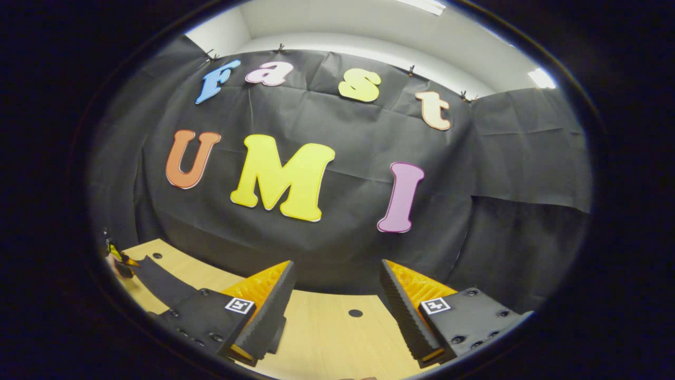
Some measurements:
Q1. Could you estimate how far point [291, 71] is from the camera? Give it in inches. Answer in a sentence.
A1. Point [291, 71] appears at a camera distance of 22.4 inches.

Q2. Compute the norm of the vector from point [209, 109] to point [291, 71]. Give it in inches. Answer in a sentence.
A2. The distance separating point [209, 109] and point [291, 71] is roughly 16.9 inches.

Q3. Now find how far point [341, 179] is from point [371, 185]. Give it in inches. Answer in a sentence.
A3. The distance of point [371, 185] from point [341, 179] is about 4.3 inches.

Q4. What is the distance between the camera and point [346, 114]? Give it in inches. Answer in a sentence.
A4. Point [346, 114] is at a depth of 23.7 inches.

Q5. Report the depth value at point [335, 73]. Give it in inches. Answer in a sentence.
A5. Point [335, 73] sits 23.5 inches from the camera.

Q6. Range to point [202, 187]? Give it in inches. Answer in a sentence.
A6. Point [202, 187] lies at roughly 20.4 inches from the camera.

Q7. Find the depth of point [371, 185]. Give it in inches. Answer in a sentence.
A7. The range from the camera to point [371, 185] is 23.4 inches.

